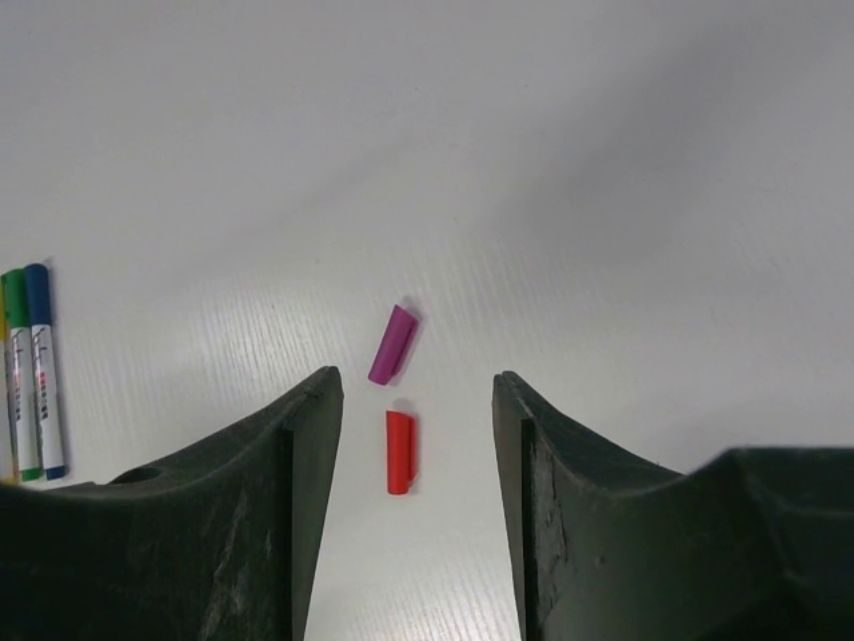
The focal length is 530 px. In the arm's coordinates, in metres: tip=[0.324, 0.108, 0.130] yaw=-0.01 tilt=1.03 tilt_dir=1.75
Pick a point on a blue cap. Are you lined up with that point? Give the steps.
Blue cap: pixel (36, 279)
Going straight down, the gripper lands at: (501, 379)
Offset right in the picture ≈ -0.308 m
Offset up in the picture ≈ 0.063 m
Picture right, in the arm's axes = (cos(yaw), sin(yaw)) = (cos(-0.01), sin(-0.01)) = (1.000, -0.010)
Picture up, in the arm's axes = (-sin(yaw), cos(yaw)) = (0.010, 1.000)
Move = offset right × picture right + offset up × picture up = -0.308 × (1.000, -0.010) + 0.063 × (0.010, 1.000) = (-0.307, 0.066) m
New position = tip + move = (0.324, 0.108) + (-0.307, 0.066) = (0.017, 0.174) m
Distance to move = √((-0.307)² + 0.066²) = 0.314 m
Lined up (within 0.02 m)? 0.314 ≥ 0.02, so no
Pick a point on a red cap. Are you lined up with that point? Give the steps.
Red cap: pixel (402, 440)
Going straight down, the gripper lands at: (501, 379)
Offset right in the picture ≈ -0.050 m
Offset up in the picture ≈ -0.031 m
Picture right, in the arm's axes = (cos(yaw), sin(yaw)) = (cos(-0.01), sin(-0.01)) = (1.000, -0.010)
Picture up, in the arm's axes = (-sin(yaw), cos(yaw)) = (0.010, 1.000)
Move = offset right × picture right + offset up × picture up = -0.050 × (1.000, -0.010) + (-0.031) × (0.010, 1.000) = (-0.050, -0.030) m
New position = tip + move = (0.324, 0.108) + (-0.050, -0.030) = (0.274, 0.078) m
Distance to move = √((-0.050)² + (-0.030)²) = 0.058 m
Lined up (within 0.02 m)? 0.058 ≥ 0.02, so no
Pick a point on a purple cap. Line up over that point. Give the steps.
Purple cap: pixel (402, 327)
Going straight down, the gripper lands at: (501, 379)
Offset right in the picture ≈ -0.050 m
Offset up in the picture ≈ 0.025 m
Picture right, in the arm's axes = (cos(yaw), sin(yaw)) = (cos(-0.01), sin(-0.01)) = (1.000, -0.010)
Picture up, in the arm's axes = (-sin(yaw), cos(yaw)) = (0.010, 1.000)
Move = offset right × picture right + offset up × picture up = -0.050 × (1.000, -0.010) + 0.025 × (0.010, 1.000) = (-0.050, 0.026) m
New position = tip + move = (0.324, 0.108) + (-0.050, 0.026) = (0.274, 0.134) m
Distance to move = √((-0.050)² + 0.026²) = 0.056 m
Lined up to begin with (within 0.02 m)? 0.056 ≥ 0.02, so no
